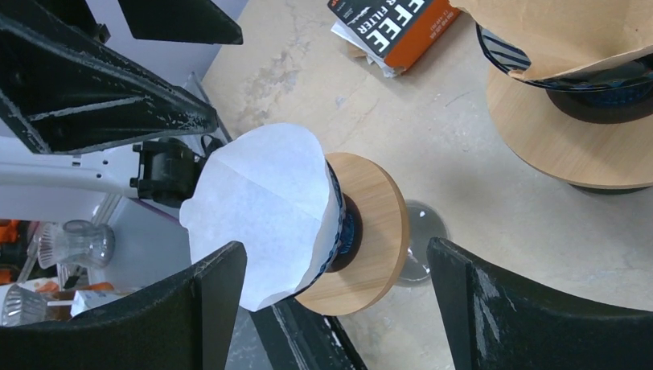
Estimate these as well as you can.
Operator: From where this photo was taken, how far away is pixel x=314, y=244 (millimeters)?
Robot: about 172mm
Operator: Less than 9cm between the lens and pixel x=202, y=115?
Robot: no
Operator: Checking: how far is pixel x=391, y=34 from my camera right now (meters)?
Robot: about 0.350m
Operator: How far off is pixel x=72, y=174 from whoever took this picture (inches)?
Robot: about 16.4in
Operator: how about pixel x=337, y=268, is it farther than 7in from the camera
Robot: yes
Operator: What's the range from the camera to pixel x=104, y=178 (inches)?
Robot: about 16.6in
